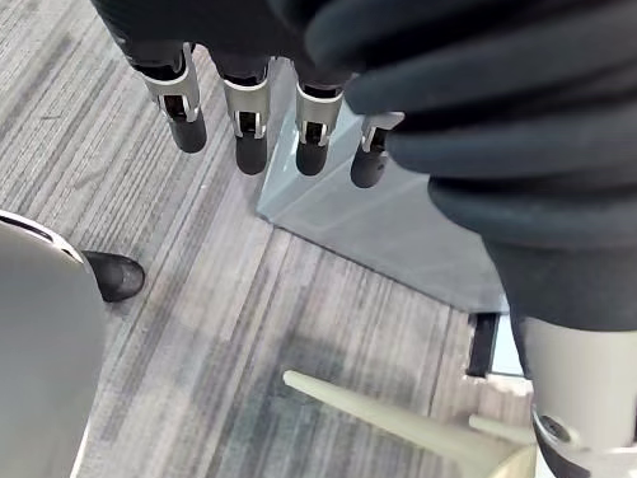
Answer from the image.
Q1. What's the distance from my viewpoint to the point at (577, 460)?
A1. 10.2 cm

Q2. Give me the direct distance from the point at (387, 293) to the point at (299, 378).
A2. 23.9 cm

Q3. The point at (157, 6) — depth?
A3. 7.6 cm

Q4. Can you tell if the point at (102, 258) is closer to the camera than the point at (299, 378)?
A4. yes

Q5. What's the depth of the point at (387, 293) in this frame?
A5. 74.2 cm

